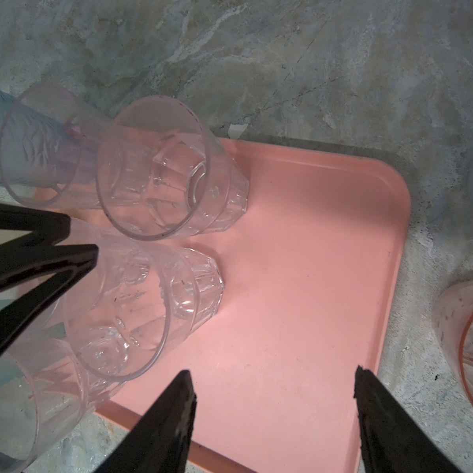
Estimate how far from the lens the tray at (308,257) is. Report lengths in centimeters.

22.7 centimetres

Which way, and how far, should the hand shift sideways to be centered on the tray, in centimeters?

right: 3.2 centimetres

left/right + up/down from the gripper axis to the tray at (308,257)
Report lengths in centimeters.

right: 3.2 centimetres, down: 3.0 centimetres

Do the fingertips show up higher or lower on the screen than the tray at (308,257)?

lower

